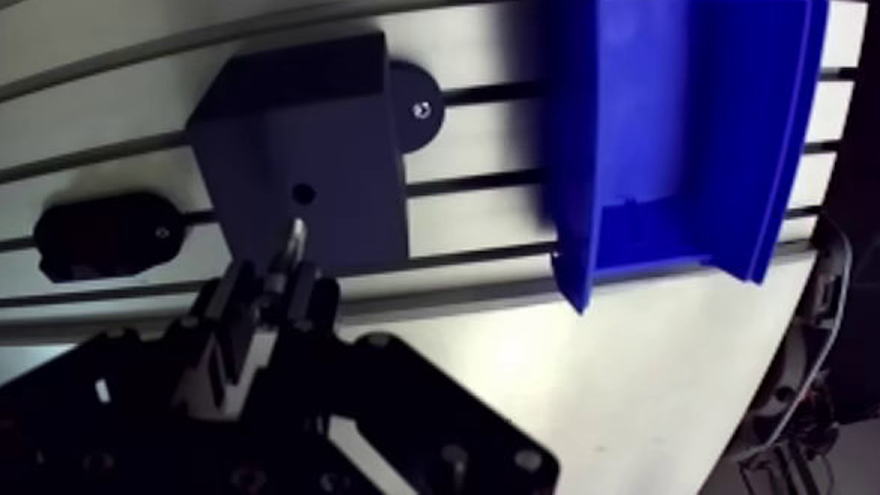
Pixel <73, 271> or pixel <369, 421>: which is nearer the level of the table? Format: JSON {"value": "pixel <73, 271>"}
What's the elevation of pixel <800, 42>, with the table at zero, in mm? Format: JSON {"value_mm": 64}
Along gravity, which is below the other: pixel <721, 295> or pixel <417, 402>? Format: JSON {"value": "pixel <721, 295>"}
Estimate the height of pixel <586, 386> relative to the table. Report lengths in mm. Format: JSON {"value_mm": 0}
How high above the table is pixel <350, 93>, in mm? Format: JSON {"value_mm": 64}
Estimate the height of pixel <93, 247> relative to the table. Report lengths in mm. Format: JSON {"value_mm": 18}
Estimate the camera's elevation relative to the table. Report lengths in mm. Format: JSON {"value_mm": 254}
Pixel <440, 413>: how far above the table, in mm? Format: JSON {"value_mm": 187}
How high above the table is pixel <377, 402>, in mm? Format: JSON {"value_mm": 175}
